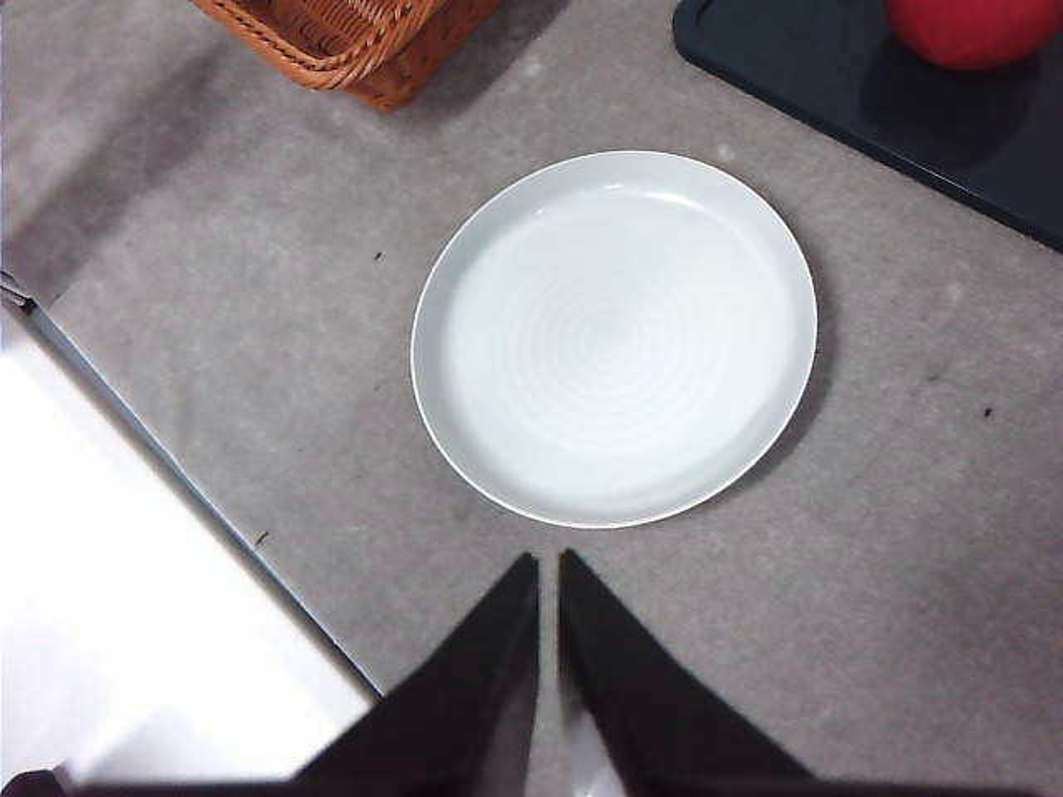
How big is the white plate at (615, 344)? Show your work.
Physical size ≈ 18.5 cm
Opposite edges: (469, 482), (757, 195)
Apparent size = √((757 − 469)² + (482 − 195)²) = 407 px
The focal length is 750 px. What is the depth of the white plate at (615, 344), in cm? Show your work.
Depth = focal length × physical size ÷ apparent size = 750 × 18.5 ÷ 407 = 34.1 cm
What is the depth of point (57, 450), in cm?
41.9
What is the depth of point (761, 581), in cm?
30.6
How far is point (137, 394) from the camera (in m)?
0.420
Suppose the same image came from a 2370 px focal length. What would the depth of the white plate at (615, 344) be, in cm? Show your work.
Depth = focal length × physical size ÷ apparent size = 2370 × 18.5 ÷ 407 = 107.7 cm
